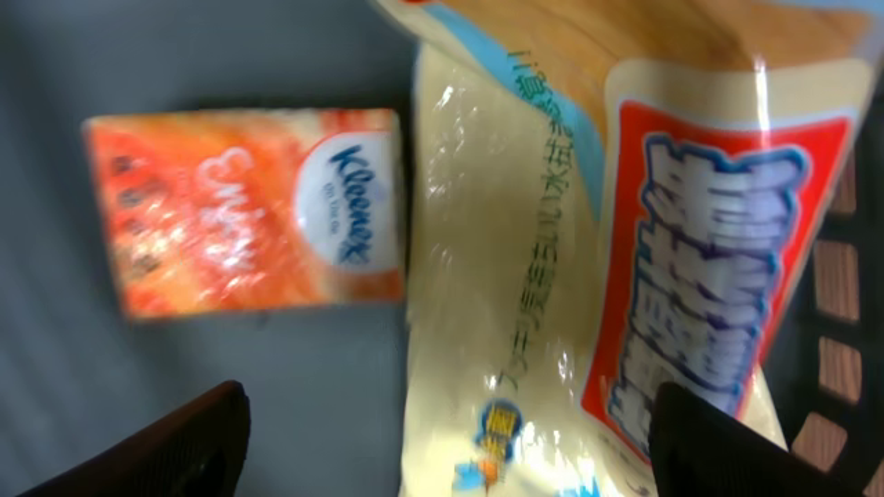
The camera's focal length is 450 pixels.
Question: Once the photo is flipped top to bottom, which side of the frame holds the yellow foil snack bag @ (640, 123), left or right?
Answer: right

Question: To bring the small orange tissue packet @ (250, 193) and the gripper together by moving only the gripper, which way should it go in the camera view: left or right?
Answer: left

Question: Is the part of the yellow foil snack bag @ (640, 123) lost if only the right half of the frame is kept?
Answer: no

